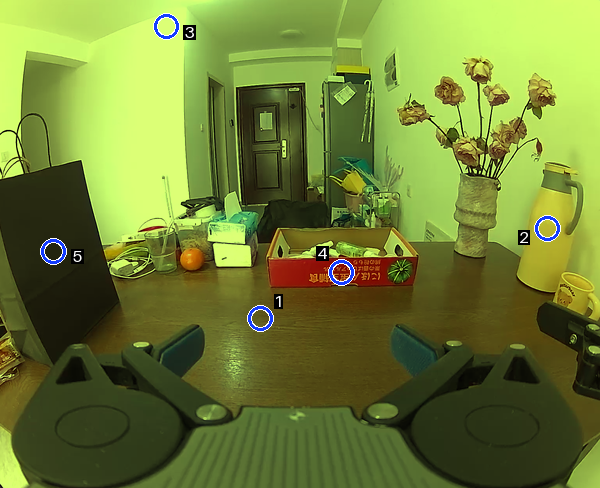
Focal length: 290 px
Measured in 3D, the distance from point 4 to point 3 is 3.21 metres.
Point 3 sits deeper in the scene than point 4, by 1.59 metres.
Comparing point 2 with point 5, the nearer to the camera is point 5.
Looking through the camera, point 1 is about 0.51 metres away.
